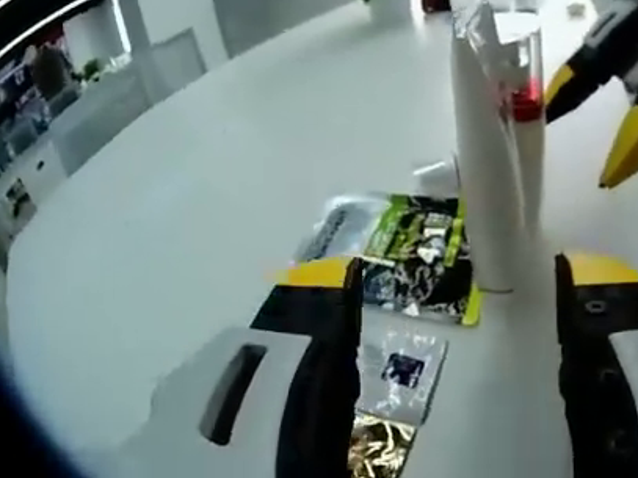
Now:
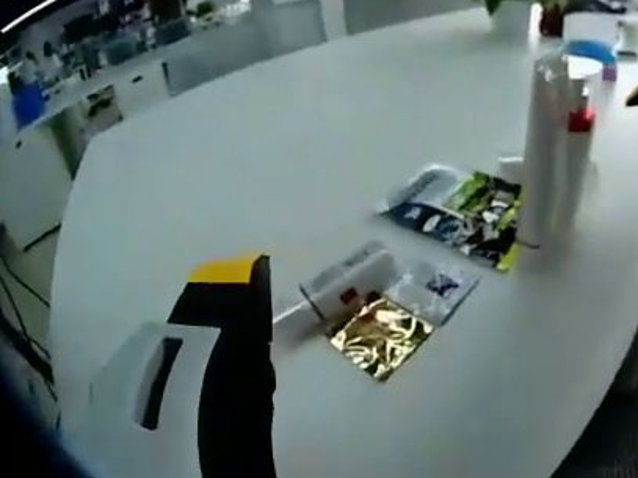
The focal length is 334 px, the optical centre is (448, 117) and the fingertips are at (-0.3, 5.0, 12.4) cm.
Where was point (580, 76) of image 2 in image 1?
[514, 38]
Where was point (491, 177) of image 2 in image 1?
[413, 198]
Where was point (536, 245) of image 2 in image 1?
[507, 289]
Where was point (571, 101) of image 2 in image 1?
[508, 74]
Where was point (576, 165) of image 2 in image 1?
[531, 167]
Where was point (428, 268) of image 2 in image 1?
[374, 349]
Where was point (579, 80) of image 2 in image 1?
[512, 45]
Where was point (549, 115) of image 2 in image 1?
[486, 98]
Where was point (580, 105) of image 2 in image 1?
[521, 80]
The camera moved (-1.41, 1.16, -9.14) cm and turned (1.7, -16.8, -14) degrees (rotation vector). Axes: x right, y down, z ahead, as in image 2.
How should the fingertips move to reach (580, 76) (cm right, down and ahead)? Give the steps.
Match in image 1: (514, 38)
Lens distortion: too large to triangulate
Estimated depth ≈ 23.1 cm
Right of the camera ≈ 9.7 cm
Down from the camera ≈ -3.0 cm
Offset = (right, down, depth) − fingertips = (9.7, -3.0, 23.1) − (-0.3, 5.0, 12.4) = (10.0, -8.0, 10.7) cm
If I closed now, would that point be between the fingertips? no
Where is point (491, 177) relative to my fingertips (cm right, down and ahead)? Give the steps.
Match in image 1: (413, 198)
Lens distortion: small
Without the rotation = (413, 198) rotated by (-1.7, 16.8, 14) degrees = (491, 210)
Shift in y = 210 − 177 = 33 px
Pixels from centre = 210 − 117 = 93 px
Depth = (focal length × move down − pixels from centre × move ahead) / shift = (334 × 1.16 − 93 × (-9.14)) / 33 = (387.44 − (-850.02)) / 33 = 1237.46 / 33 = 37.5 cm
Right of the camera ≈ 4.9 cm
Down from the camera ≈ 6.9 cm
Offset = (right, down, depth) − fingertips = (4.9, 6.9, 37.5) − (-0.3, 5.0, 12.4) = (5.2, 1.9, 25.1) cm
If I closed now, would that point be between the fingertips? no
